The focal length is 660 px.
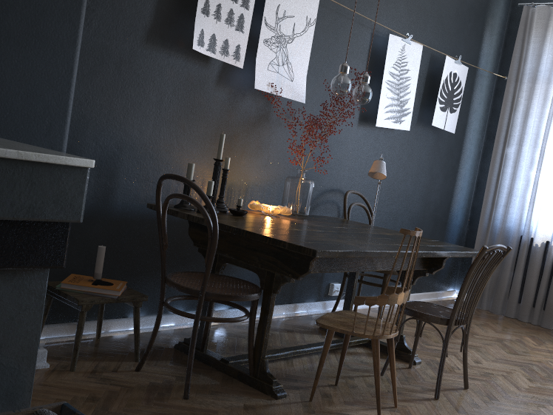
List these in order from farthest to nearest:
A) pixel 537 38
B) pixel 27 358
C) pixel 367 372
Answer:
pixel 537 38
pixel 367 372
pixel 27 358

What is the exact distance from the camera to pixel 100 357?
10.1 feet

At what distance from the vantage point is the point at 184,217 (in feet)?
10.3

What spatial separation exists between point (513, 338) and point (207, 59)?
315 cm

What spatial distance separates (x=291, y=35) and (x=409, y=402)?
2202 millimetres

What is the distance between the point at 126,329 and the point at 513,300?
3.69 m

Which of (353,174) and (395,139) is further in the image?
(395,139)

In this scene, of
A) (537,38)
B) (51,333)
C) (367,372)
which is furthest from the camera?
(537,38)

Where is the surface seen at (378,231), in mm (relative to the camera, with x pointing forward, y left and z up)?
(3893, -607, -146)

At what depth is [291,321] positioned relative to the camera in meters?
4.36

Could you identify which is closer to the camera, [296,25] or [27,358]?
[27,358]

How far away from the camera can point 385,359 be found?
3.83 m

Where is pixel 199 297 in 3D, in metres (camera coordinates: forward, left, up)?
(2.76, 0.32, -0.38)

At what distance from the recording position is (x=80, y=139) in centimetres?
316

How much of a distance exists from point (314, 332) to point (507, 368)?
4.05 feet

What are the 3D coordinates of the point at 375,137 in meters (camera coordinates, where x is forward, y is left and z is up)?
(4.93, -0.75, 0.52)

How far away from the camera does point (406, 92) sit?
496cm

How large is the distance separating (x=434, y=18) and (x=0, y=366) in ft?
14.7

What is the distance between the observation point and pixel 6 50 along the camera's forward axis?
2533mm

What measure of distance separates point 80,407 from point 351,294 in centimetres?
207

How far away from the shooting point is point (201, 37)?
3.44 meters

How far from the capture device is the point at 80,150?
3.17 metres
